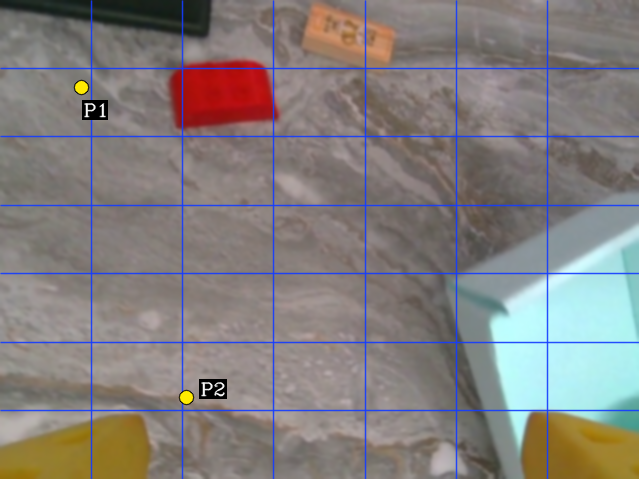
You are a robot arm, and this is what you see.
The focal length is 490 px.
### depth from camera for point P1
29.3 cm.

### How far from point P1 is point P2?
19.2 cm.

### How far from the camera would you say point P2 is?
24.7 cm.

